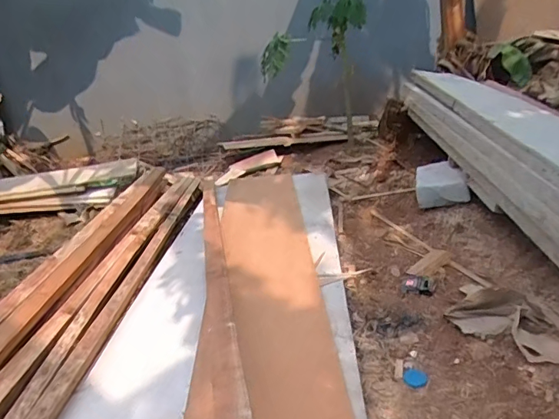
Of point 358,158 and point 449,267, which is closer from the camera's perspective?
point 449,267

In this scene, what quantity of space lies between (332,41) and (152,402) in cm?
219.6

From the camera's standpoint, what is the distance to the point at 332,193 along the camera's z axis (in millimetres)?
2418

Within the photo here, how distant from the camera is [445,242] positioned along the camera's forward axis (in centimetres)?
178.2

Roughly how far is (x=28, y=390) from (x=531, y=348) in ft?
3.802

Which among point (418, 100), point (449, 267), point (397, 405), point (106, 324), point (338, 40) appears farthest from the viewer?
point (338, 40)

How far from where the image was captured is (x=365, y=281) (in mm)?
1548

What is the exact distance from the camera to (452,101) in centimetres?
201.3

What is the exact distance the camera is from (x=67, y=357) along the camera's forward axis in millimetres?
1163

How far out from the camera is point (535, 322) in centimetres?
125.4

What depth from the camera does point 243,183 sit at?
2437 millimetres

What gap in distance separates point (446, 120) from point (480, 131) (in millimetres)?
320

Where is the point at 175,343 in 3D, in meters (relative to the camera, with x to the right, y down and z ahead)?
(-0.271, 0.349, 1.268)

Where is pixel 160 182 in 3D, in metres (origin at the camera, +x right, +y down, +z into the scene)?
(-0.631, -0.144, 2.573)

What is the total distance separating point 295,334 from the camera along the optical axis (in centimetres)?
125.2

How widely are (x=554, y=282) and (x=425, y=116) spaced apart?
116.0cm

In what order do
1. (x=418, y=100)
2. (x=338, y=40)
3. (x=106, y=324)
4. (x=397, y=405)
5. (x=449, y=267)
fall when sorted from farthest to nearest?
(x=338, y=40)
(x=418, y=100)
(x=449, y=267)
(x=106, y=324)
(x=397, y=405)

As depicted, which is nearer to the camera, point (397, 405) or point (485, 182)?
point (397, 405)

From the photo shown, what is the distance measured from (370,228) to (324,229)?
208mm

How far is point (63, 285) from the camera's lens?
1.451 m

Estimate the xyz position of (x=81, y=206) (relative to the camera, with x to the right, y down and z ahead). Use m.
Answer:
(-0.993, -0.013, 2.447)

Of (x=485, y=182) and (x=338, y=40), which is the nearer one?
(x=485, y=182)

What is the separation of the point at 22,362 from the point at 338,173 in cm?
192.1
